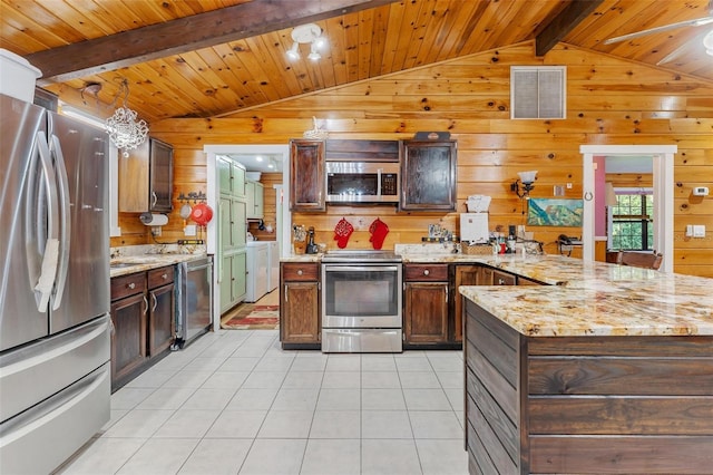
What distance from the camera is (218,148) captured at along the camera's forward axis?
412 centimetres

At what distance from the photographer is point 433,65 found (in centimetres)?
413

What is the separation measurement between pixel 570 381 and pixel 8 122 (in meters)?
2.27

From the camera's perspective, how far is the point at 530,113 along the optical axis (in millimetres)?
4137

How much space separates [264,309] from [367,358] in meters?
2.37

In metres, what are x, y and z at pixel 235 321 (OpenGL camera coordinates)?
(-1.51, -1.05, -4.62)

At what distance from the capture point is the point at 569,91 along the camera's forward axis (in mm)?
4160

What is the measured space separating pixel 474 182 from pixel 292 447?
127 inches

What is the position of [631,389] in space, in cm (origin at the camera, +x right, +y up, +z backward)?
(84, -47, -114)

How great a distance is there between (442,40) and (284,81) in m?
1.62

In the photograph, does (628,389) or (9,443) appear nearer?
(628,389)

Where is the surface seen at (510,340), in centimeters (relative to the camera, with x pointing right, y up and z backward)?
(52, -35, -125)

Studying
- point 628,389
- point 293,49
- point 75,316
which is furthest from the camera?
point 293,49

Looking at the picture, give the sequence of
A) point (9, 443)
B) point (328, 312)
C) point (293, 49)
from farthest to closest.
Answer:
point (328, 312) → point (293, 49) → point (9, 443)

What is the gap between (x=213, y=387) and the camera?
2.78 meters

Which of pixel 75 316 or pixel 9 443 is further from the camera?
pixel 75 316

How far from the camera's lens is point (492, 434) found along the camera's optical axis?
55.3 inches

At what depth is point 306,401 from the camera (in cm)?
254

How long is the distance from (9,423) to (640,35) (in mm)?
3689

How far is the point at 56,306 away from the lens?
5.59 feet

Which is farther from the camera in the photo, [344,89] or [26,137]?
[344,89]

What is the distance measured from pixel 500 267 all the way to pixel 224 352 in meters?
2.62

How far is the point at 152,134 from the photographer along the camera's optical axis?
4.11m
